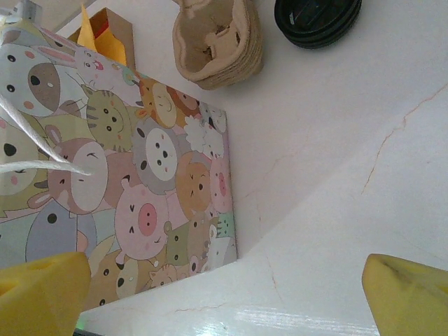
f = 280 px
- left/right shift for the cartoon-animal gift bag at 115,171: left by 79 mm
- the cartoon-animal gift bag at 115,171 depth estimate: 197 mm
